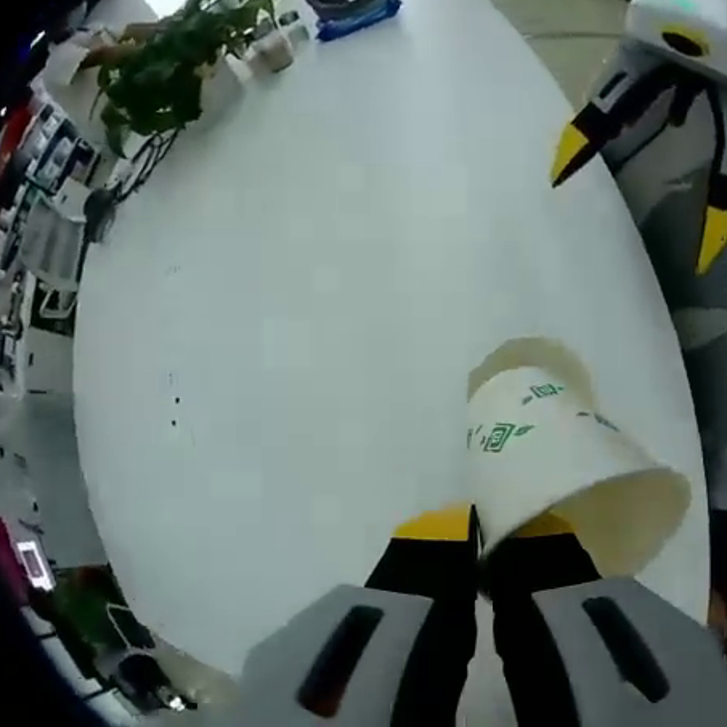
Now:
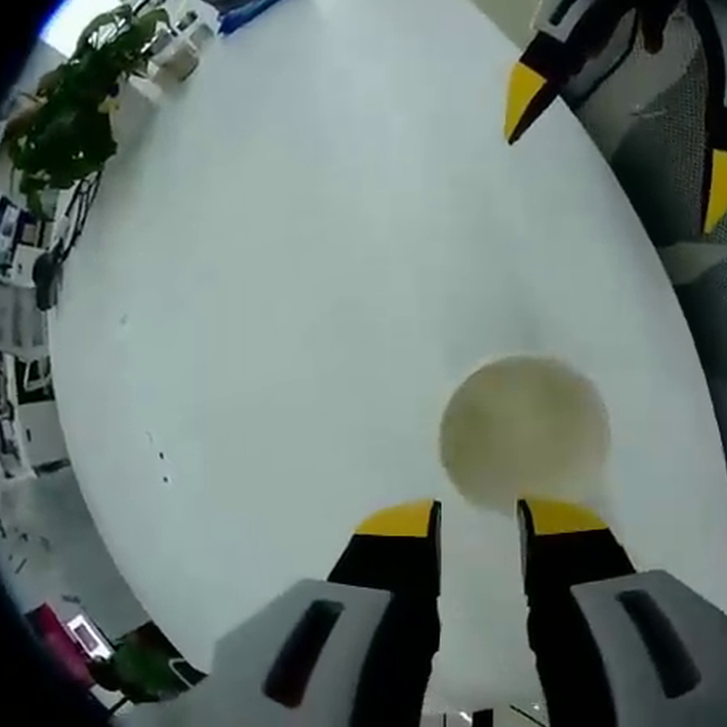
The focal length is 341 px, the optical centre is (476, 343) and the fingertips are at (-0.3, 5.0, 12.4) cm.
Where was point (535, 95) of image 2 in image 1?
[578, 151]
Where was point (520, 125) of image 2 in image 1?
[563, 174]
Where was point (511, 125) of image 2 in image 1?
[556, 173]
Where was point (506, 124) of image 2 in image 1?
[552, 171]
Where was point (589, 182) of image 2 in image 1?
[615, 234]
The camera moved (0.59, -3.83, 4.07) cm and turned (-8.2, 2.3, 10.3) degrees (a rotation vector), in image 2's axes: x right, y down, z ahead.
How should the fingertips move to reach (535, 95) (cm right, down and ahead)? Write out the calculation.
Match in image 1: (578, 151)
Lens distortion: too large to triangulate
Estimated depth: about 14.7 cm
Right of the camera: about 3.2 cm
Down from the camera: about -13.5 cm
Offset = (right, down, depth) - fingertips = (3.2, -13.5, 14.7) - (-0.3, 5.0, 12.4) = (3.5, -18.5, 2.3) cm
If I closed now, would that point be between the fingertips? no
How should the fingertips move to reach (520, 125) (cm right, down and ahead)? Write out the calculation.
Match in image 1: (563, 174)
Lens distortion: too large to triangulate
Estimated depth: about 16.8 cm
Right of the camera: about 2.6 cm
Down from the camera: about -12.7 cm
Offset = (right, down, depth) - fingertips = (2.6, -12.7, 16.8) - (-0.3, 5.0, 12.4) = (2.9, -17.7, 4.4) cm
If I closed now, would that point be between the fingertips? no
